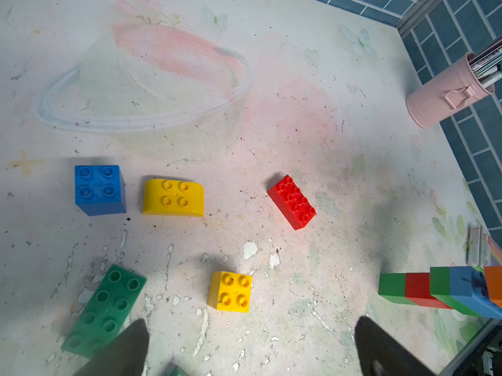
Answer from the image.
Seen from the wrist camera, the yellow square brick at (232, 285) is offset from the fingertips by 0.7 in left.
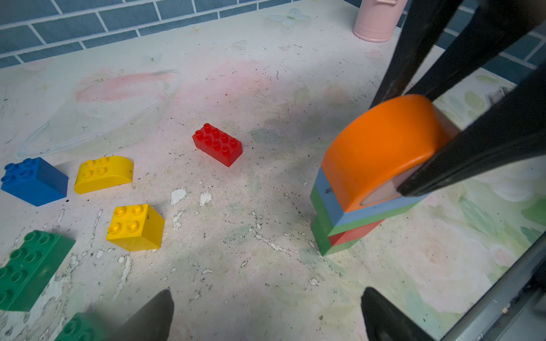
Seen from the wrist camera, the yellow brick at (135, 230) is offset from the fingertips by 4.7 in left.
